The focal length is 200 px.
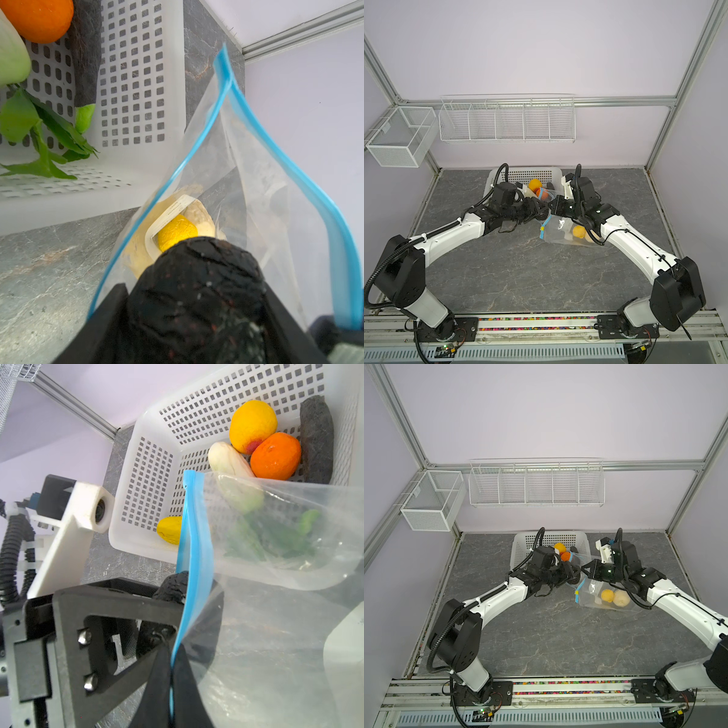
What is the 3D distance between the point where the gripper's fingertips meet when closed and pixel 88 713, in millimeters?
51

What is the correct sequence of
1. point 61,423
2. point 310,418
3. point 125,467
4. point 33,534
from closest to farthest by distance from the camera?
point 33,534, point 310,418, point 125,467, point 61,423

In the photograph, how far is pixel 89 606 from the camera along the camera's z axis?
0.11 meters

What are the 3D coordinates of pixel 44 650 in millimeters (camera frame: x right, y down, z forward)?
(-71, 50, 102)

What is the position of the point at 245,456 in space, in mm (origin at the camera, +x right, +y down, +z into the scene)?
(102, -138, 339)

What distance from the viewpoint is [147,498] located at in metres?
0.41

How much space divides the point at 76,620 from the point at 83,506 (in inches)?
2.91

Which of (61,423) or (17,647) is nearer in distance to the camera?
(17,647)

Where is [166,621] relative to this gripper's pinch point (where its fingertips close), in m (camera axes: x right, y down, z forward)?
(-0.002, -0.009, 0.017)

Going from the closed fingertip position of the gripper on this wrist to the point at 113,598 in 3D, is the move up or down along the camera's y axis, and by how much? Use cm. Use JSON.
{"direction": "up", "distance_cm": 2.1}

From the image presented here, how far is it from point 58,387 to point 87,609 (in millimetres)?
732

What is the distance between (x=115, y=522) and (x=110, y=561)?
193mm

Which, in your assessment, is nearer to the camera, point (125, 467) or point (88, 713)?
point (88, 713)

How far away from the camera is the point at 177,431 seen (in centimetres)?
39.8

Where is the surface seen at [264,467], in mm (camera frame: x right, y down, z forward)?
(106, -96, 270)

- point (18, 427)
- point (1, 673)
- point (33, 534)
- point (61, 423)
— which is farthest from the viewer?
point (61, 423)

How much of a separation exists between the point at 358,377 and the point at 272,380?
0.12m

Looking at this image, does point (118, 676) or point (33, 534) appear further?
point (33, 534)

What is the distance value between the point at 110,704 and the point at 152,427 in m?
0.42

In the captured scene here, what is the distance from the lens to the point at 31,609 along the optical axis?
0.348 feet

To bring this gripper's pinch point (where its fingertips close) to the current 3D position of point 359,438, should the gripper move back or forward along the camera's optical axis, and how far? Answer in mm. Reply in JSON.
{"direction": "forward", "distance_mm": 71}

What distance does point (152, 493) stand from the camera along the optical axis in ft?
1.37

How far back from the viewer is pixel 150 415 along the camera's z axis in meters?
0.38

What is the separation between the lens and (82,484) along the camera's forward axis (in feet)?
0.47

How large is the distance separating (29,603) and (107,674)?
57mm

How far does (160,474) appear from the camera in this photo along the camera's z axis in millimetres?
426

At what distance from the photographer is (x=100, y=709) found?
0.10 metres
